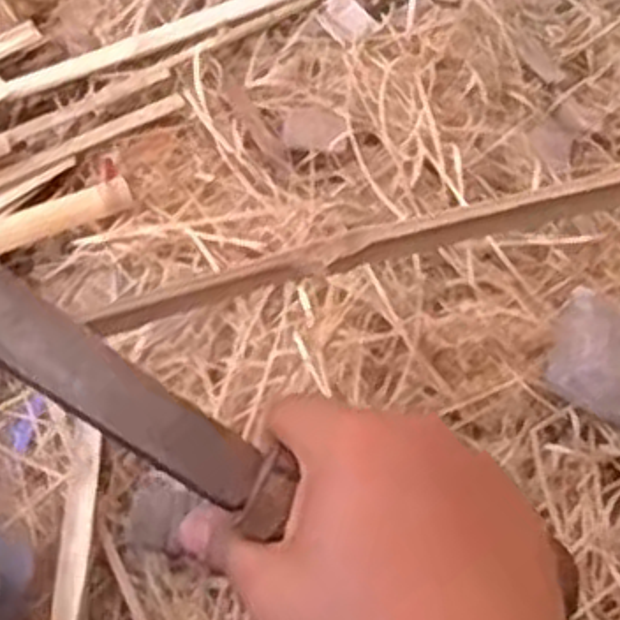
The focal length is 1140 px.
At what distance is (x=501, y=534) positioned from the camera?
13.70 inches

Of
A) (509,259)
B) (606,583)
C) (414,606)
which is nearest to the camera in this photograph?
(414,606)

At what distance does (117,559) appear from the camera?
826 millimetres

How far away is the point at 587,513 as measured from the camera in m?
0.816

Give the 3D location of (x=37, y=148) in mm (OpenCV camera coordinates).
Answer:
(-229, -136, 953)

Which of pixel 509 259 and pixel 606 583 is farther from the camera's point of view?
pixel 509 259

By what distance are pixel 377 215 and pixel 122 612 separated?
35.6cm

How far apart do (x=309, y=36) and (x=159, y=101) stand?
6.18 inches

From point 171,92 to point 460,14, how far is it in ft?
0.926

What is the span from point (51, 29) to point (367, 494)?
2.517ft

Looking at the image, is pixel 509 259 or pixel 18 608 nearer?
pixel 18 608

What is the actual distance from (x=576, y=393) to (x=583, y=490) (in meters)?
0.068

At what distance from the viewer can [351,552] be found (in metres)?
0.360

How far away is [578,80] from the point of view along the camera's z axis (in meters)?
1.015

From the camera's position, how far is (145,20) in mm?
1034

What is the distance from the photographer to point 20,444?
88.0cm

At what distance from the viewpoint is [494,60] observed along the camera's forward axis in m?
1.014

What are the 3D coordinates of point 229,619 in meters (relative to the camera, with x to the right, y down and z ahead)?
(-0.055, 0.212, 0.806)

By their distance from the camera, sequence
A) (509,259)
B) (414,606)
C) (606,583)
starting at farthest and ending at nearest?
(509,259) > (606,583) > (414,606)

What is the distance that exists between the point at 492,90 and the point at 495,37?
0.073m

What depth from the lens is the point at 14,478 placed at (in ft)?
2.850

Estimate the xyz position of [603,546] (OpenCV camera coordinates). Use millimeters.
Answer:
(204, 163, 808)
